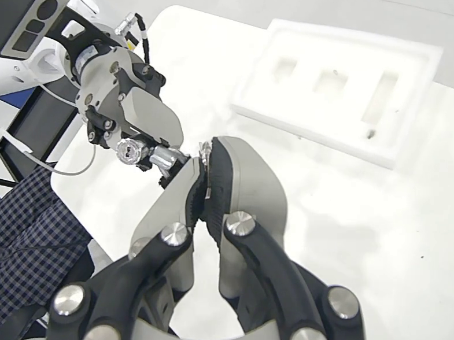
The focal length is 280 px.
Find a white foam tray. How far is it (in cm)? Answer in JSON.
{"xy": [340, 88], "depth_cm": 47.5}
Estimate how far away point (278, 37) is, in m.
0.546
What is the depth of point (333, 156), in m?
0.472
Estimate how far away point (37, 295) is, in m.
0.731
